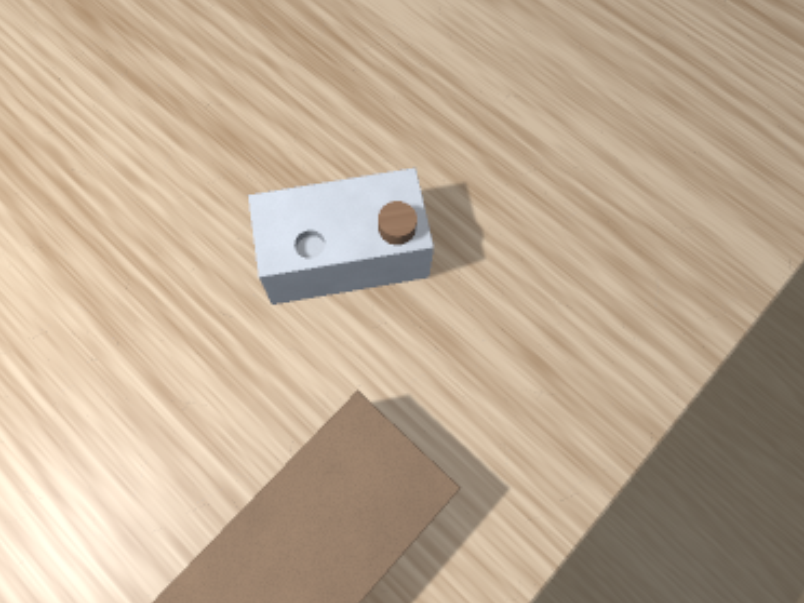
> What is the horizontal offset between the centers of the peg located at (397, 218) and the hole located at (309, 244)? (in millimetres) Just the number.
53
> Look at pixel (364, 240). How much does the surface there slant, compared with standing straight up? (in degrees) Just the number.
90
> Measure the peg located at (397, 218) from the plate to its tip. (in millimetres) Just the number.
13
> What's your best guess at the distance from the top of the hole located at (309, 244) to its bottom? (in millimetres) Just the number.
9
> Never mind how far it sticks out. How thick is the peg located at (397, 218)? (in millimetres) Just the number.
23
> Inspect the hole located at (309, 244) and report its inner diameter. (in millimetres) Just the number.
18
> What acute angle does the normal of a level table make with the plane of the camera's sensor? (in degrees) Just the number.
71
